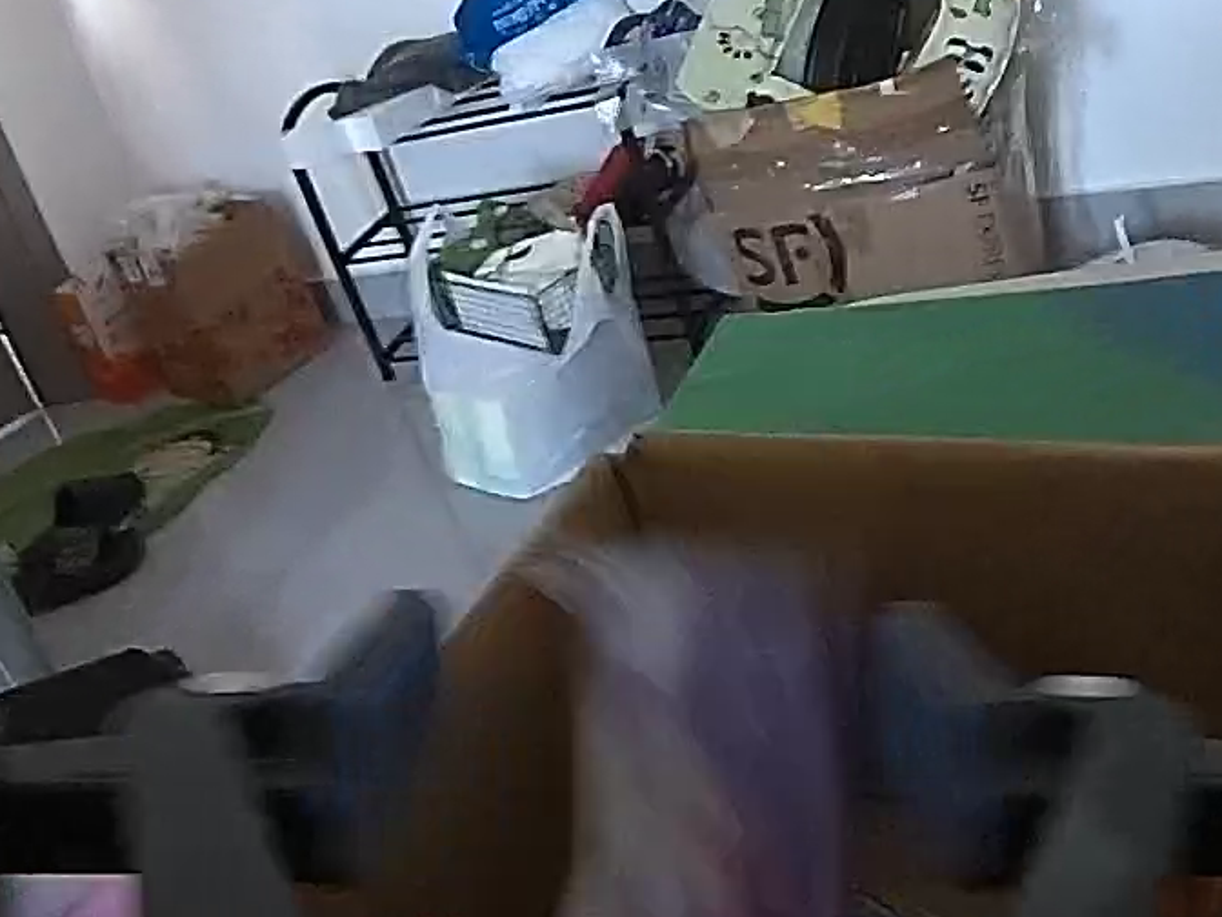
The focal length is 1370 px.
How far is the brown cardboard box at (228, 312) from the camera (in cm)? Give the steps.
Actual size ≈ 31.6 cm
Endpoints: (189, 235), (268, 389)
Size in the image = √((268 − 189)² + (389 − 235)²) = 173 px
Distance = focal length × actual size ÷ size in the image = 1370 × 31.6 ÷ 173 = 250.2 cm
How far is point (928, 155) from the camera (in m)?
1.627
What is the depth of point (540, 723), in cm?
24.1
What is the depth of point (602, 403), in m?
1.822
